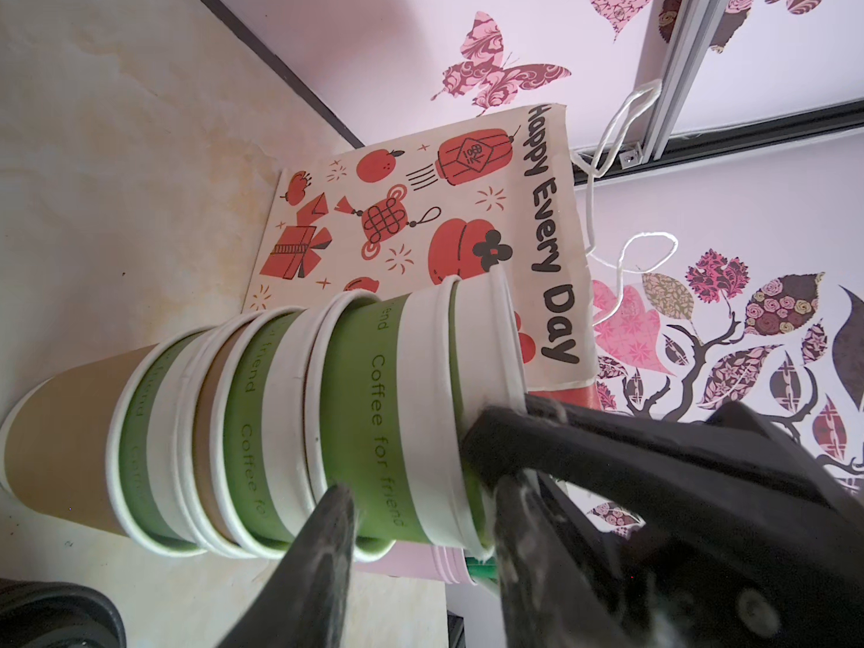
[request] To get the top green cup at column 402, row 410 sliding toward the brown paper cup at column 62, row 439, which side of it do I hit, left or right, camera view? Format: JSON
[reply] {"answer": "right"}
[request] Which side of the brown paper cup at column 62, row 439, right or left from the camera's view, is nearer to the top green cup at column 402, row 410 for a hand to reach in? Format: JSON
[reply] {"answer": "right"}
